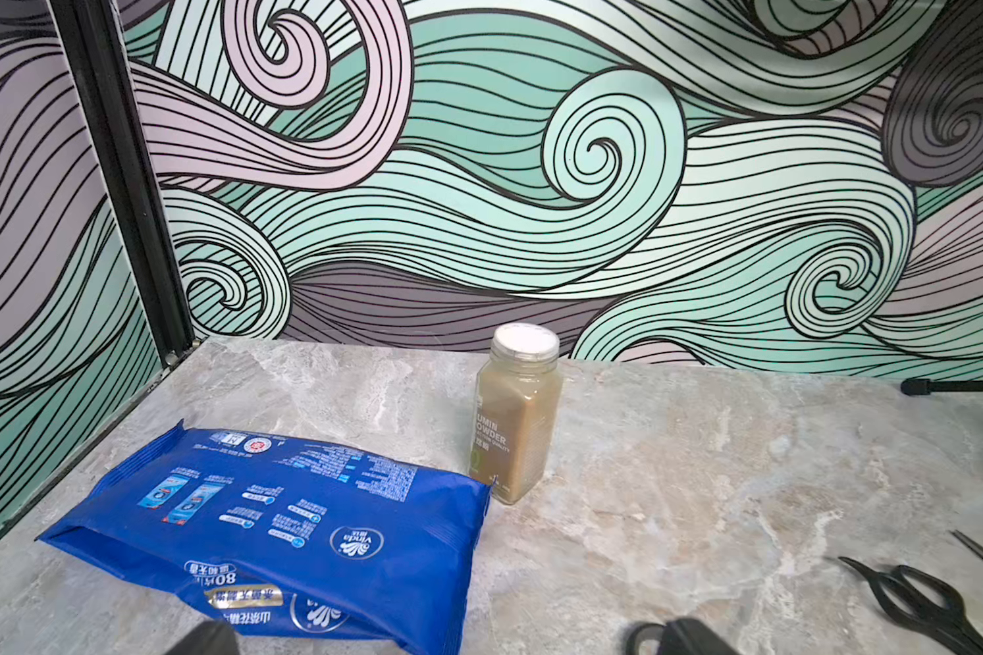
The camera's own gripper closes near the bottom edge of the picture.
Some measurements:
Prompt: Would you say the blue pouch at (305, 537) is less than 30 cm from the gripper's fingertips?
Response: Yes

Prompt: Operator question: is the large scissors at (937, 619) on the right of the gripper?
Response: Yes

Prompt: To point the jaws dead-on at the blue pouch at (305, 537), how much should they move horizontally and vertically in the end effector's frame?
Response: 7.4 cm left; 8.0 cm down

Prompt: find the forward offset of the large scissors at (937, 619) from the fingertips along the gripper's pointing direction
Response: 10.1 cm

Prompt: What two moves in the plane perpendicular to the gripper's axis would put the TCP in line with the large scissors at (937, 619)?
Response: 26.9 cm right; 12.7 cm down

